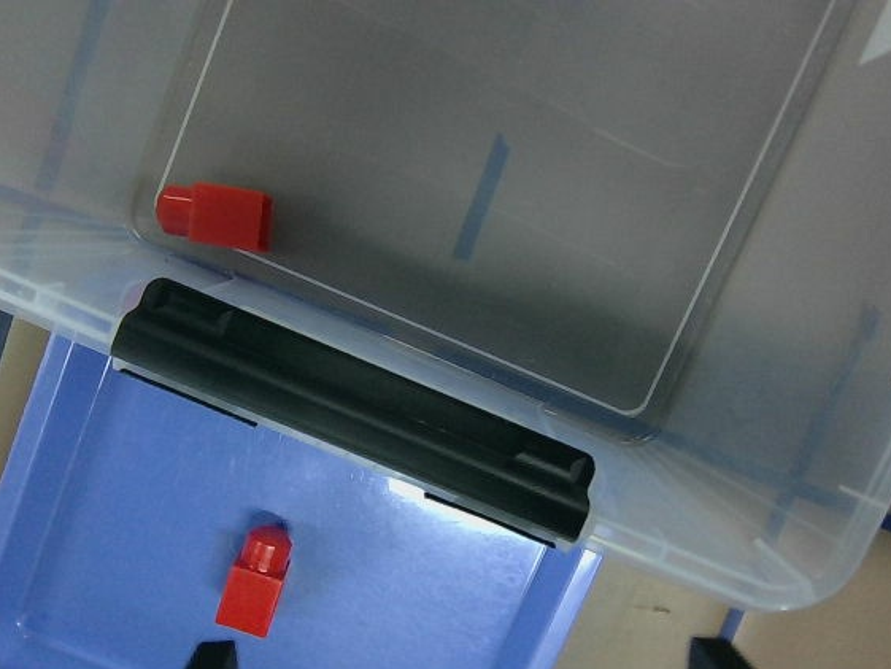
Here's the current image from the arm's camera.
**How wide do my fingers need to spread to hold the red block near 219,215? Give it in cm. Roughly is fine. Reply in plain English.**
Looks like 3 cm.

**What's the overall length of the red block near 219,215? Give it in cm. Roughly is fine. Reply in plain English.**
6 cm, roughly.

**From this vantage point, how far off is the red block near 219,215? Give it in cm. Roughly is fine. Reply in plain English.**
It's about 39 cm away.

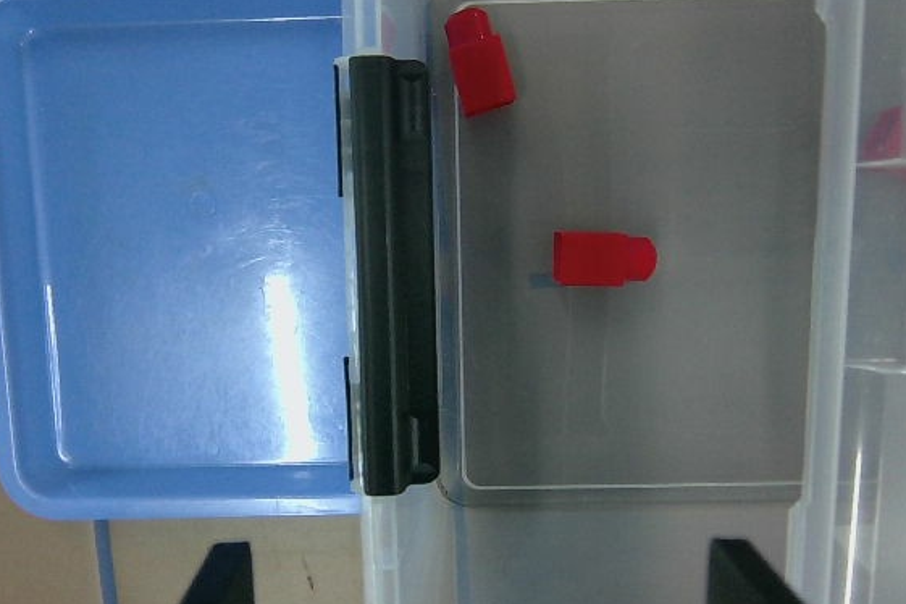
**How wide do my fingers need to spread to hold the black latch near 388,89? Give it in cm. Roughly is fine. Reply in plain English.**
Looks like 3 cm.

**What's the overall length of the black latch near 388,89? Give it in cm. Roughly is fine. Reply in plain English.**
18 cm, roughly.

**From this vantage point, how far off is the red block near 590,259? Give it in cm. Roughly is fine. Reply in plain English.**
It's about 44 cm away.

